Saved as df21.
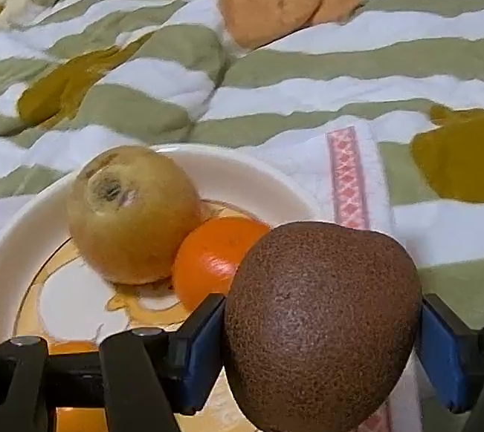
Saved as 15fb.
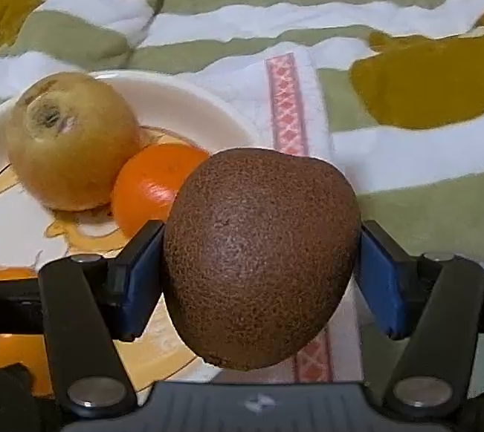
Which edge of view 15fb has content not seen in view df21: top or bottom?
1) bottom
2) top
1
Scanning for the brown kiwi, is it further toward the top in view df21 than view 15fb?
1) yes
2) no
2
